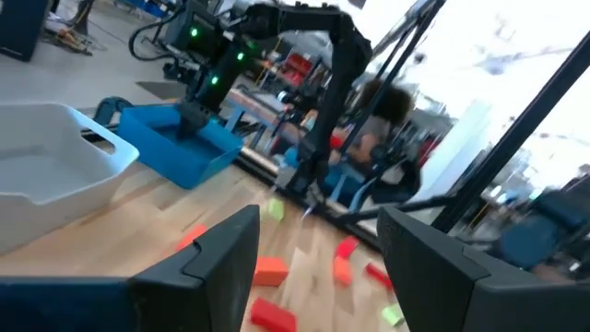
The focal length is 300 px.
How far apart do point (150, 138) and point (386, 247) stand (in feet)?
1.716

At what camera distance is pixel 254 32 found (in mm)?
521

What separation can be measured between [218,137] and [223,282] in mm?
738

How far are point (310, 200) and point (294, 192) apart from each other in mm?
47

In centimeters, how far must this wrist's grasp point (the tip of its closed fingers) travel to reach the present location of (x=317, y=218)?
68.1

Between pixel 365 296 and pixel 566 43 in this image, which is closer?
pixel 365 296

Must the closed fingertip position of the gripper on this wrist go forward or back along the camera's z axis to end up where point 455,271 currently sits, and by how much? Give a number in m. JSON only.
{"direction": "back", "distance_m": 0.046}

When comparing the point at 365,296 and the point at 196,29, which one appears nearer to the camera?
the point at 196,29

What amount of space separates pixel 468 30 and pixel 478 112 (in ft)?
3.576

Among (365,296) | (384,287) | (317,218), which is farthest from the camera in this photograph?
(317,218)

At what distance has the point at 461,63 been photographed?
379.1cm

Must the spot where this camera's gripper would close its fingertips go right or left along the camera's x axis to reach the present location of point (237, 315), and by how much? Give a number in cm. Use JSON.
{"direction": "left", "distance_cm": 2.6}

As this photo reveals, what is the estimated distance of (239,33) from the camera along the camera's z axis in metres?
0.513

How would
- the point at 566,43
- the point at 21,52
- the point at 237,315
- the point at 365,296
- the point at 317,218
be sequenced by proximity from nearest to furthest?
the point at 237,315 → the point at 365,296 → the point at 317,218 → the point at 21,52 → the point at 566,43

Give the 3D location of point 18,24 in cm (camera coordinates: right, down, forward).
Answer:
(-221.8, -115.1, 236.6)

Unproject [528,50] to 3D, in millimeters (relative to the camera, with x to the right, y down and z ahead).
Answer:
(2760, -1413, 3520)

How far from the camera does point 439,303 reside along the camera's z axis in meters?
0.070

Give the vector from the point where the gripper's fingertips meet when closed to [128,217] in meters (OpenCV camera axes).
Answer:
(-0.243, 0.048, 0.300)

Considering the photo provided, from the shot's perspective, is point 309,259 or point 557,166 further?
point 557,166

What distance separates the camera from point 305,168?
779mm

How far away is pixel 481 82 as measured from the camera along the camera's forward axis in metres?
3.769

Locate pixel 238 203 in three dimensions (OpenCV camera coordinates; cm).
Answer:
(-12.1, 7.1, 61.4)

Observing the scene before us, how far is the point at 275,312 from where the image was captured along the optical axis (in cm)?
38.4

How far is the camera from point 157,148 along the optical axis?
530 mm

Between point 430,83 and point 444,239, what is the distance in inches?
170.77

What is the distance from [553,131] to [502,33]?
1.309 metres

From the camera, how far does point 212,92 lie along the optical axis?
0.544 m
